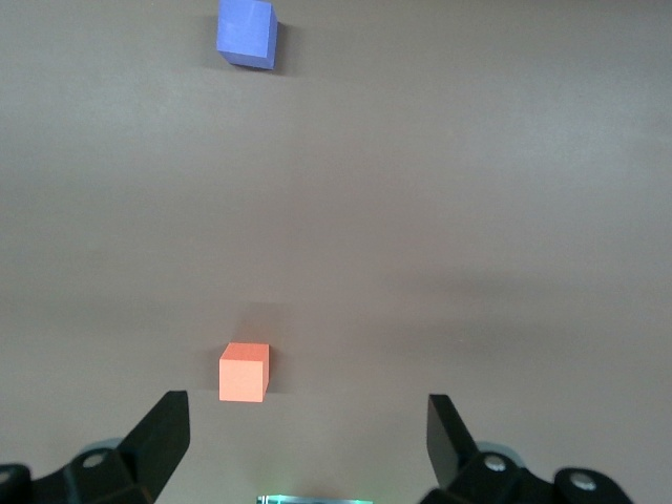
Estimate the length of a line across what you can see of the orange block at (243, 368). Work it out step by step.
True span ≈ 8.1 cm
Endpoints: (242, 401), (245, 343)
Apparent span = √((245 - 242)² + (401 - 343)²) = 58 px
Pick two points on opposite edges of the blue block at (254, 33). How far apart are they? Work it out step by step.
True span ≈ 6.9 cm
Endpoints: (217, 31), (276, 35)
Apparent span = √((276 - 217)² + (35 - 31)²) = 59 px
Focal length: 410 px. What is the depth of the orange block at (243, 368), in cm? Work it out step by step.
Depth = focal length × true span / apparent span = 410 × 8.1 / 58 = 57.3 cm
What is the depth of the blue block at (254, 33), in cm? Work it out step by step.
Depth = focal length × true span / apparent span = 410 × 6.9 / 59 = 47.9 cm
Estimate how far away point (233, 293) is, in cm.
59.6
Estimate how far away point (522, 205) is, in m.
0.583
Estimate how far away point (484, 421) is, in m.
0.650
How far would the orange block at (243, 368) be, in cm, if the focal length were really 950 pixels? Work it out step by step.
Depth = focal length × true span / apparent span = 950 × 8.1 / 58 = 132.7 cm
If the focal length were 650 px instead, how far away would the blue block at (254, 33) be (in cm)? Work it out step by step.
Depth = focal length × true span / apparent span = 650 × 6.9 / 59 = 76.0 cm
